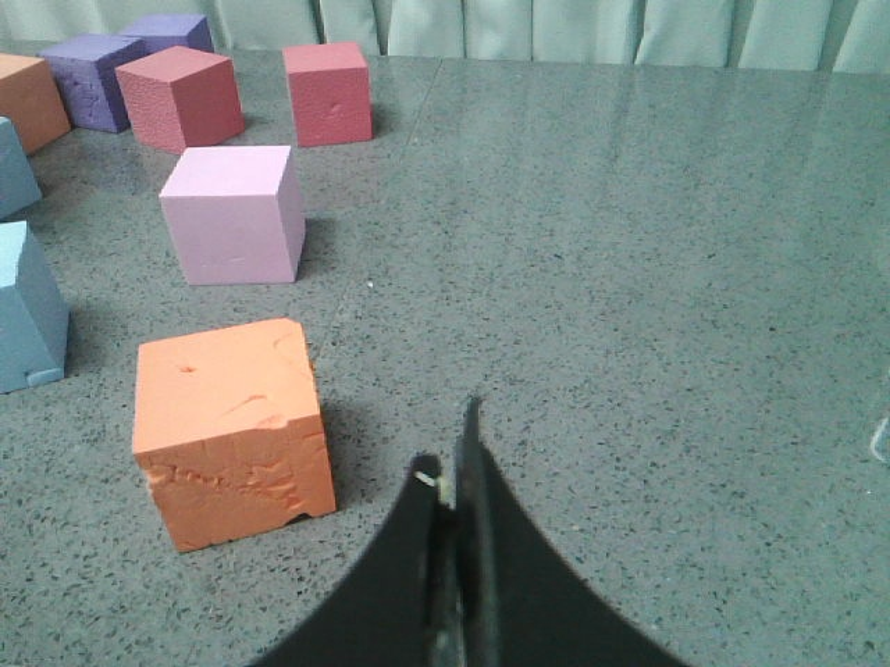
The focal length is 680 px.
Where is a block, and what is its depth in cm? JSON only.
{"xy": [230, 448], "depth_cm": 24.2}
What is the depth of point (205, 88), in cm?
52.5
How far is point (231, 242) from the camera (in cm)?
38.6
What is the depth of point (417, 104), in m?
0.619
